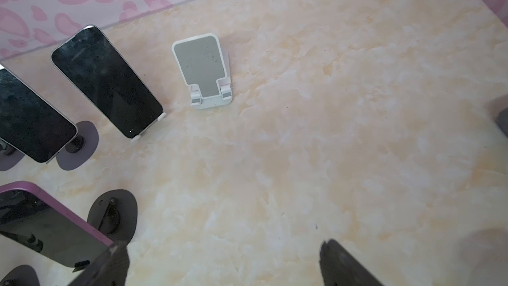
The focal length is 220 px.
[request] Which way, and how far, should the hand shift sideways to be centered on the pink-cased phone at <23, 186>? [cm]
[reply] Just about 16.5 cm left.
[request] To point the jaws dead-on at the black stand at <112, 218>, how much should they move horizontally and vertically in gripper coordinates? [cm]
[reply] It's 15.9 cm left and 16.4 cm down.
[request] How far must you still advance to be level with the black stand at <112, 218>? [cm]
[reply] Estimated 16.9 cm.
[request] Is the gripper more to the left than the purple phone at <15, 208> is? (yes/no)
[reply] No
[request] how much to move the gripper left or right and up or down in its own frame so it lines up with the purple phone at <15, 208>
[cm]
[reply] It's 18.2 cm left and 5.8 cm down.
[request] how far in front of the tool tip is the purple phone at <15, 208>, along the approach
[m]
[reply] 0.081 m forward.
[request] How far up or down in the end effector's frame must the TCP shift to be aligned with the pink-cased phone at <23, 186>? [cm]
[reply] You'd move 3.5 cm down.
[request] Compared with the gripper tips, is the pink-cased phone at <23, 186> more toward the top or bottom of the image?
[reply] The pink-cased phone at <23, 186> is nearer the top of the image than the gripper tips.
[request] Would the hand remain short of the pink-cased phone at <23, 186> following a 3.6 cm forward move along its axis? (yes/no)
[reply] Yes
